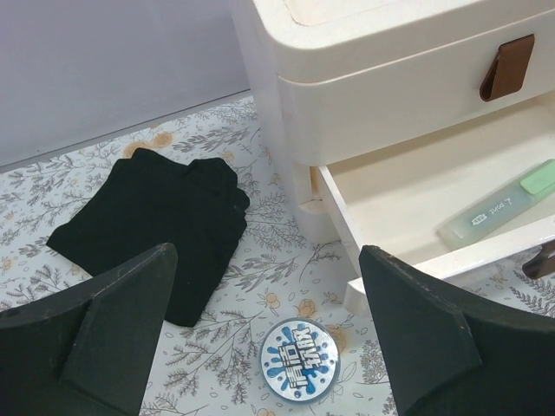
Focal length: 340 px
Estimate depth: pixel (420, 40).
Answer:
172mm
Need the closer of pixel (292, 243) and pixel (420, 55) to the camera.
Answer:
pixel (420, 55)
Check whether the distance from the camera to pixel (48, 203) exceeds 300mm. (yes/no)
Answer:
yes
